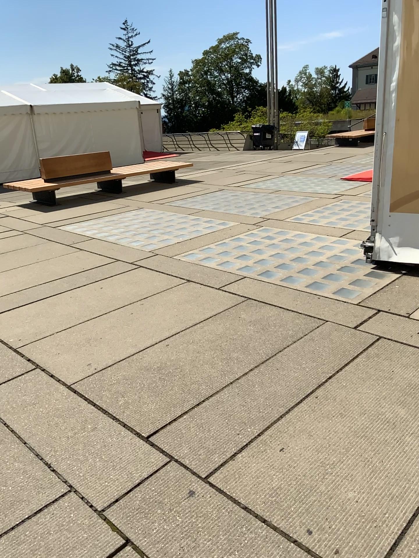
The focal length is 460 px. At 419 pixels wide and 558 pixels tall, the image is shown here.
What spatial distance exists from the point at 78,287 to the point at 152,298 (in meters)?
0.89

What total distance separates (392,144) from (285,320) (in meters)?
1.81

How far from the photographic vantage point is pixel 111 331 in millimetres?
3486

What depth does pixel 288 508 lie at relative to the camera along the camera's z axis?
1.83 metres

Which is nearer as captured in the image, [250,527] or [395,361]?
[250,527]

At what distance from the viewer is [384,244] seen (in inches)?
167

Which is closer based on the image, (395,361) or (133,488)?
(133,488)

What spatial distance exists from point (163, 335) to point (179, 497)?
1.54 m

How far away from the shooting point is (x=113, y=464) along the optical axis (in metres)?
2.13

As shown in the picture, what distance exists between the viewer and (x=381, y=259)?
14.1ft

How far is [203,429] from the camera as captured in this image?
2.33 metres

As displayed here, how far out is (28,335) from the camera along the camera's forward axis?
11.5 ft

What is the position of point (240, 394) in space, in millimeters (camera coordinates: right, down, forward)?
(177, 684, 2604)

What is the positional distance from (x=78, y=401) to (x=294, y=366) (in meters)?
1.30

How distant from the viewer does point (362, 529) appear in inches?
67.7

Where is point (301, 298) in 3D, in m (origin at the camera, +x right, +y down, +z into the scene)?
(0.78, 0.22, 3.93)

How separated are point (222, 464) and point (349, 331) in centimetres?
158

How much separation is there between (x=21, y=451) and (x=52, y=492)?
36 cm

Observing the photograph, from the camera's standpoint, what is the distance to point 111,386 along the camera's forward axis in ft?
9.06

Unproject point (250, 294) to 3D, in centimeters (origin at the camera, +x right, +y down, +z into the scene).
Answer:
(38, 19, 413)

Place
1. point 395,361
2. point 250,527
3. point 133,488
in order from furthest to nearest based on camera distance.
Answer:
point 395,361 → point 133,488 → point 250,527

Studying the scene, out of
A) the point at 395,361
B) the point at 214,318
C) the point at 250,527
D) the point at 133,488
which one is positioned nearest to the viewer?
the point at 250,527
